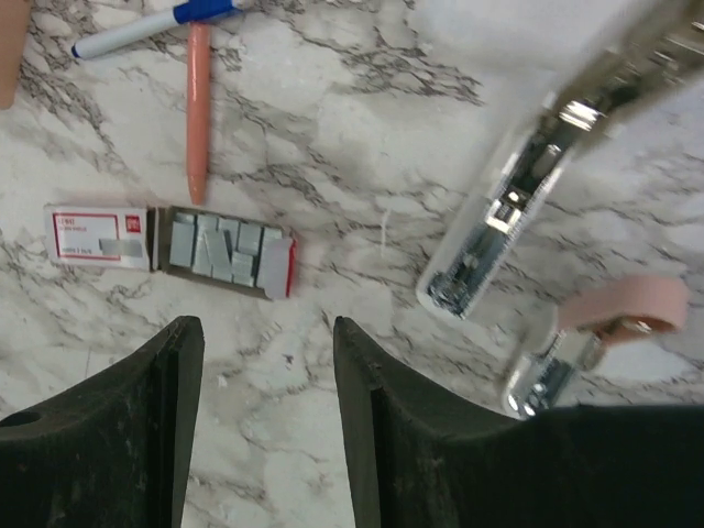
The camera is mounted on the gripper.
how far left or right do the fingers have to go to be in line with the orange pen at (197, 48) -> left by 3.9 centimetres
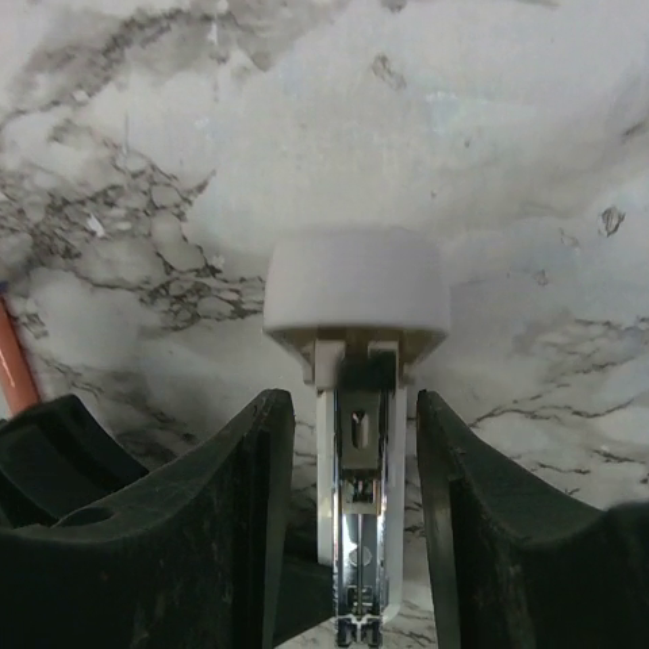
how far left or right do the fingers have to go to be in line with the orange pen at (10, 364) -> left by 15.1 centimetres
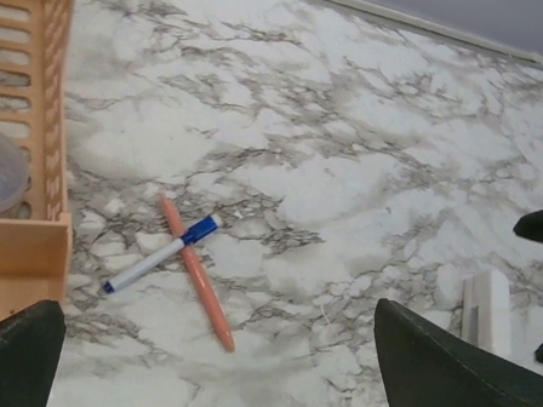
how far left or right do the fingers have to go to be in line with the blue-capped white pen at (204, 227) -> left by 2.2 centimetres
